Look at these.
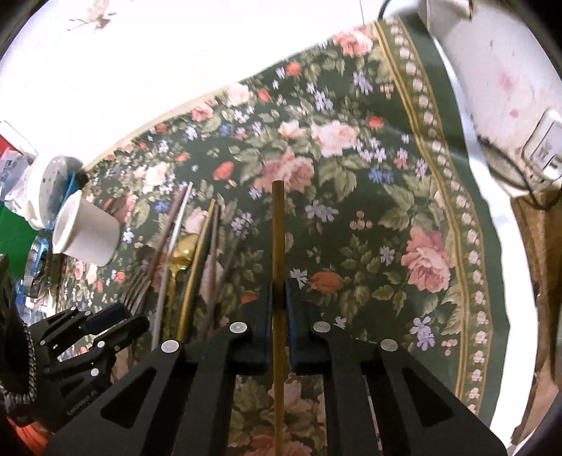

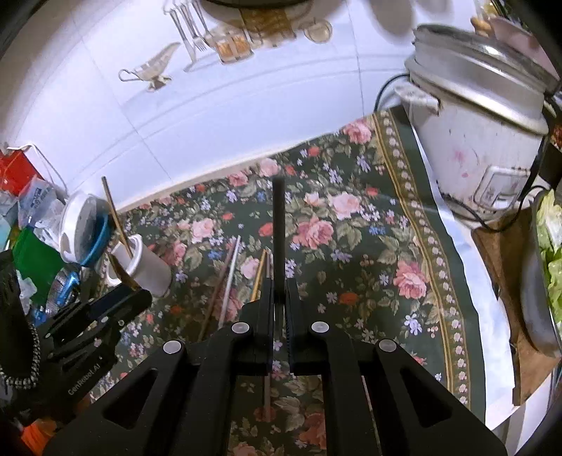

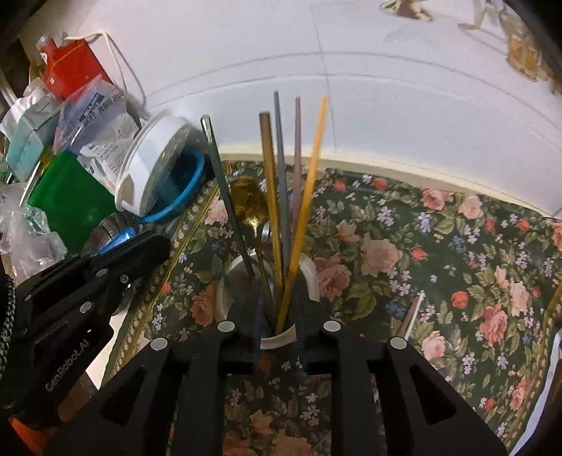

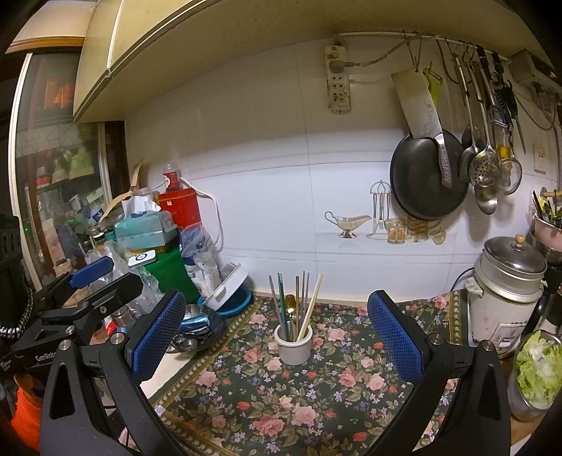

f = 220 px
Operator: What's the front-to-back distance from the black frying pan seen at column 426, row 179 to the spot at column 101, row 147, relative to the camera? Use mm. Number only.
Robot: 325
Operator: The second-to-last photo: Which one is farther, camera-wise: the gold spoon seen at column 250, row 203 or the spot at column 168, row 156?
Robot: spot at column 168, row 156
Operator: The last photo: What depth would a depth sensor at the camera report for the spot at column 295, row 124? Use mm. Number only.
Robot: 552
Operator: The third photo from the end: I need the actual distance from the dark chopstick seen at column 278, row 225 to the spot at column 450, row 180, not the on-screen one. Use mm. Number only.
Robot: 287
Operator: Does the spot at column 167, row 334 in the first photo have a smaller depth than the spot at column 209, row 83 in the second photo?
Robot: yes
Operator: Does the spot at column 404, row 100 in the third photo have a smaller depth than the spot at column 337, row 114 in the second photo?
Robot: yes
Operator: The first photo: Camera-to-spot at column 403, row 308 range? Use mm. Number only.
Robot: 140
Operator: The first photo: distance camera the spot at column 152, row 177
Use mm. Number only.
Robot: 291
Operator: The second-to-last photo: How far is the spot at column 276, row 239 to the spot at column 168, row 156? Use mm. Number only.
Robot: 256
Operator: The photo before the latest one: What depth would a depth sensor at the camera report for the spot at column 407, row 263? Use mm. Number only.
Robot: 239
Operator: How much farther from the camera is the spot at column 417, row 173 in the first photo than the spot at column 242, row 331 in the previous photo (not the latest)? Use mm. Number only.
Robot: 103
